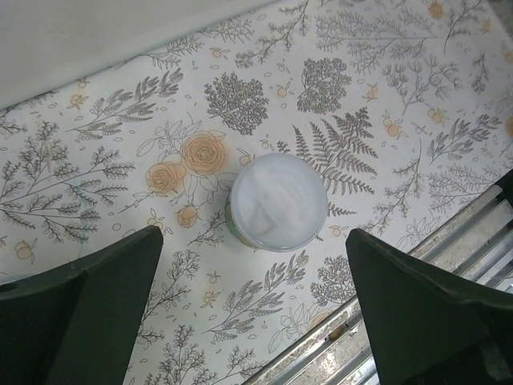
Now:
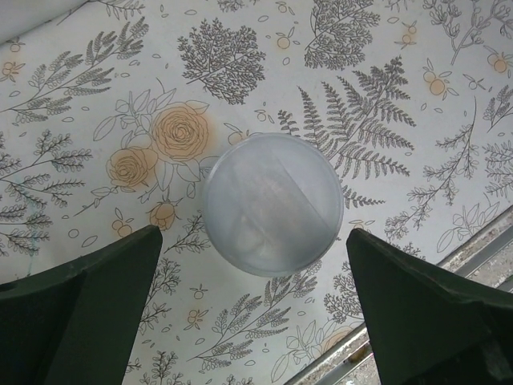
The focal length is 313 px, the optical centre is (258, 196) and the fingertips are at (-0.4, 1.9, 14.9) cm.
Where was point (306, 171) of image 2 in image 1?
[302, 180]
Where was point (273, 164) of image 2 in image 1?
[281, 174]
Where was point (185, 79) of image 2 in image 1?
[209, 114]
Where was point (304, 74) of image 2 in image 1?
[296, 116]
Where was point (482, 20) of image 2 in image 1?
[423, 85]
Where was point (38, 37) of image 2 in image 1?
[100, 78]
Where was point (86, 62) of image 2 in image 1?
[135, 98]
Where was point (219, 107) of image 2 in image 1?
[233, 136]
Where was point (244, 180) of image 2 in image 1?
[261, 183]
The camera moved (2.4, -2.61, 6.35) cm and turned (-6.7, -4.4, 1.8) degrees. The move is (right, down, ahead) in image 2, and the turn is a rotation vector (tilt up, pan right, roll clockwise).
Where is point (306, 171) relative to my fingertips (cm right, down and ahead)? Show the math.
In image 1: (302, 180)
Lens distortion: small
Corrected for the turn = (302, 180) rotated by (6.7, 4.4, -1.8) degrees = (326, 141)
Disparity in y = 141 − 171 = -30 px
Pixels from centre = 141 − 196 = -55 px
Depth = (focal length × move down − pixels from centre × move ahead) ÷ disparity = (313 × (-2.61) − (-55) × 6.35) ÷ (-30) = (-816.93 − (-349.25)) ÷ (-30) = -467.68 ÷ (-30) = 15.6 cm
Right of the camera = (x − centre x) × depth ÷ focal length = (306 − 258) × 15.6 ÷ 313 = 2.4 cm
Down from the camera = (y − centre y) × depth ÷ focal length = (171 − 196) × 15.6 ÷ 313 = -1.2 cm
From the fingertips = (right, down, depth) − fingertips = (2.4, -1.2, 15.6) − (-0.4, 1.9, 14.9) = (2.8, -3.1, 0.7) cm
Between the fingers? no
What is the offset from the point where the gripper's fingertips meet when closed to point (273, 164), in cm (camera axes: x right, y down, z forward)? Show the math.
In image 1: (281, 174)
Lens distortion: small
Corrected for the turn = (281, 174) rotated by (6.7, 4.4, -1.8) degrees = (305, 135)
Disparity in x = 305 − 273 = 32 px
Pixels from centre = 305 − 258 = 47 px
Depth = (focal length × move right − pixels from centre × move ahead) ÷ disparity = (313 × 2.4 − 47 × 6.35) ÷ 32 = (751.2 − 298.45) ÷ 32 = 452.75 ÷ 32 = 14.1 cm
Right of the camera = (x − centre x) × depth ÷ focal length = (273 − 258) × 14.1 ÷ 313 = 0.7 cm
Down from the camera = (y − centre y) × depth ÷ focal length = (164 − 196) × 14.1 ÷ 313 = -1.4 cm
From the fingertips = (right, down, depth) − fingertips = (0.7, -1.4, 14.1) − (-0.4, 1.9, 14.9) = (1.1, -3.3, -0.8) cm
Between the fingers? no
